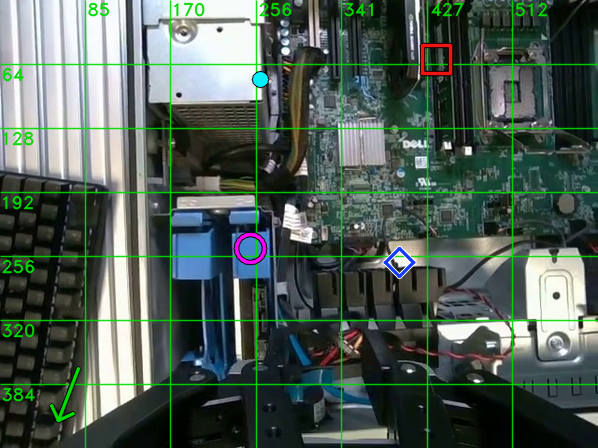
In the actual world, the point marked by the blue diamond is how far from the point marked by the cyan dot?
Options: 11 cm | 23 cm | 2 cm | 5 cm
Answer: 23 cm
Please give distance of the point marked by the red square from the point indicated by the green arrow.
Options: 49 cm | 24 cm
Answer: 49 cm
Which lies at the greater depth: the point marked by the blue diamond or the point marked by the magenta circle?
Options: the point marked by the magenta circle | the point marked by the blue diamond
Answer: the point marked by the blue diamond
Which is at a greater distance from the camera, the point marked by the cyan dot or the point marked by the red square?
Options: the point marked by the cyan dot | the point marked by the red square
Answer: the point marked by the red square
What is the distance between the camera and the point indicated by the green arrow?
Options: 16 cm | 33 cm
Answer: 33 cm
